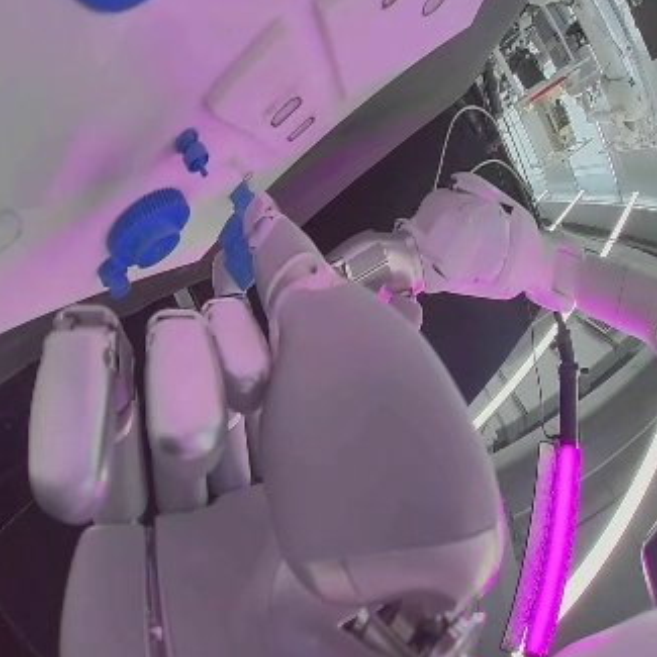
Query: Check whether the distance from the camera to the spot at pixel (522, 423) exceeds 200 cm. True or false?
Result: true
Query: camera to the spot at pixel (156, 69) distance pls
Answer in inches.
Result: That's 2.9 in.
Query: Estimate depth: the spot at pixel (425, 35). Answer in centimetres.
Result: That's 16.1 cm.
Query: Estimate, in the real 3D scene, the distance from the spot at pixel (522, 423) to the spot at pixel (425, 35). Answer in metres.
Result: ~3.710 m
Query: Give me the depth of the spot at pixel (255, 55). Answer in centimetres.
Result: 10.0 cm, roughly.
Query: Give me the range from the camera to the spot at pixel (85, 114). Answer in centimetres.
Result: Around 6.2 cm.
